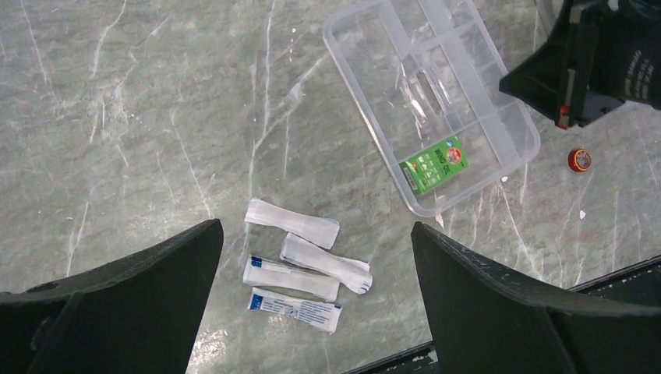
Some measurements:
In the camera image, the green packet at (x=439, y=163) is absent from which side of the small red cap at (x=579, y=160): left or right?
1) left
2) right
Answer: 2
If the small red cap at (x=579, y=160) were shoved straight away from the green packet at (x=439, y=163), which way would it slide in the camera's view, left or right?
1) left
2) right
Answer: 2
